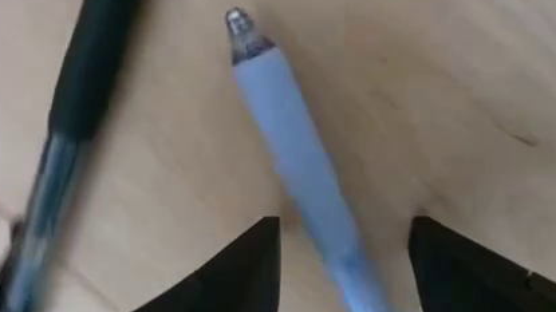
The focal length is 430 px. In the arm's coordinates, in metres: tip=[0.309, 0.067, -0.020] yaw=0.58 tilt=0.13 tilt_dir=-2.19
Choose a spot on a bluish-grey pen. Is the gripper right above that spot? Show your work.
Bluish-grey pen: at (261, 66)
Where the gripper would land: (345, 233)
Gap right in the picture ≈ -0.016 m
Gap up in the picture ≈ 0.044 m
Picture right, in the arm's axes = (cos(yaw), sin(yaw)) = (cos(0.58), sin(0.58)) = (0.836, 0.548)
Picture up, in the arm's axes = (-sin(yaw), cos(yaw)) = (-0.548, 0.836)
Move = gap right × picture right + gap up × picture up = -0.016 × (0.836, 0.548) + 0.044 × (-0.548, 0.836) = (-0.037, 0.028) m
Target = tip + move = (0.309, 0.067) + (-0.037, 0.028) = (0.272, 0.095) m
Distance to move = √((-0.037)² + 0.028²) = 0.046 m
Lined up (within 0.02 m)? 0.046 ≥ 0.02, so no
